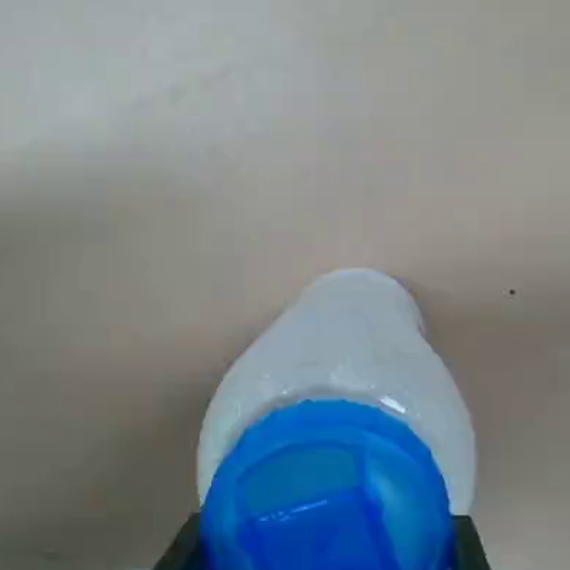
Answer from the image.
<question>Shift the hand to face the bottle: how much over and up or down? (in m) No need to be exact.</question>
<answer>0.00 meters to the right and 0.03 meters up.</answer>
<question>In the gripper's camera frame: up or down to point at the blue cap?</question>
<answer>It's up.</answer>
